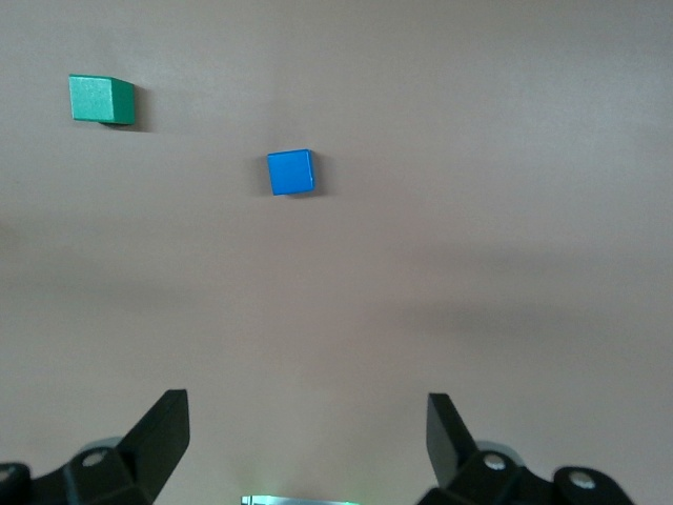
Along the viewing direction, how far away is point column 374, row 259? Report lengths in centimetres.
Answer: 55.8 cm.
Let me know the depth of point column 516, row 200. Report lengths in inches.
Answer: 21.2 in.
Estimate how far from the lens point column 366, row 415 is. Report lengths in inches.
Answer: 24.3 in.
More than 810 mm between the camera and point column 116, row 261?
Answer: No.
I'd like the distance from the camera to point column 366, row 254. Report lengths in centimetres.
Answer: 55.5 cm.
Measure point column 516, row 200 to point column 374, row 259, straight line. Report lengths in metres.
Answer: 0.204 m.
